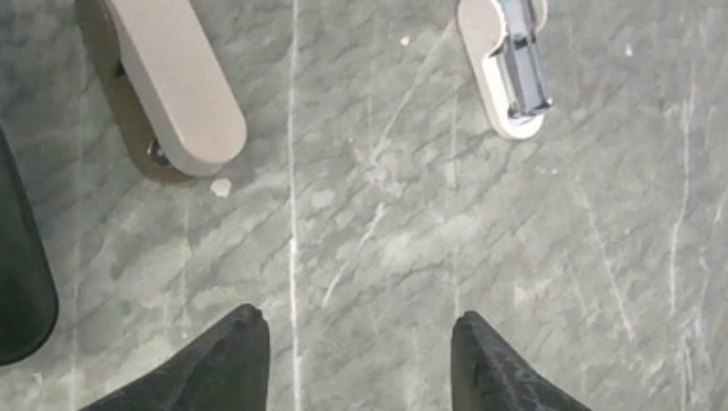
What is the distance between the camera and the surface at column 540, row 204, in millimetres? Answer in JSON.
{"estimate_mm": 364}

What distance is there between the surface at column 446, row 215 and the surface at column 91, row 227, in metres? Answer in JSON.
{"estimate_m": 0.142}

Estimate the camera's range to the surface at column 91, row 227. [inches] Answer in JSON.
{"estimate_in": 10.3}

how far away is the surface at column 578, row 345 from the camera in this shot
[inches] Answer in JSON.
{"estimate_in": 14.8}

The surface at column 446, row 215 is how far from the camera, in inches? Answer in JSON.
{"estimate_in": 13.2}

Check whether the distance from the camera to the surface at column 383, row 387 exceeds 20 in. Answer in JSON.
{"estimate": false}

